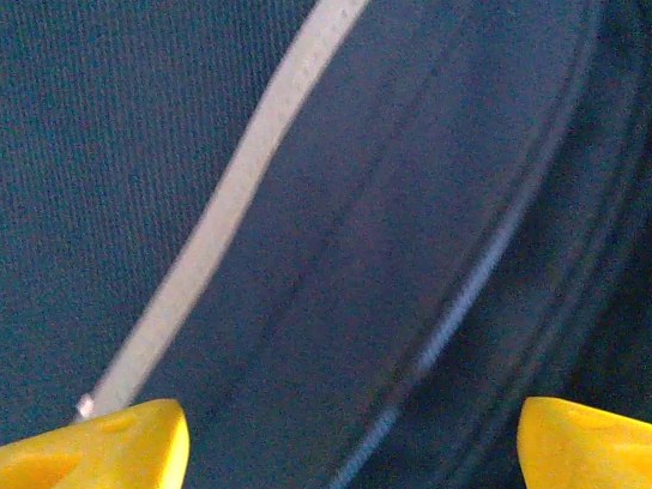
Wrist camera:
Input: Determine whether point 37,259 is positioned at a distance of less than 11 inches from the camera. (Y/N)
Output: Y
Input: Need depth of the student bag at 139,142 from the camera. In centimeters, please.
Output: 13.5 centimeters
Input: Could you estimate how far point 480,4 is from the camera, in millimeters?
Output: 119 millimeters
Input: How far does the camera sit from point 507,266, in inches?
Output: 4.8 inches
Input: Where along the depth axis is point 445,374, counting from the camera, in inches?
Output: 4.8 inches
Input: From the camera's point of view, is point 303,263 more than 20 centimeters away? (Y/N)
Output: N
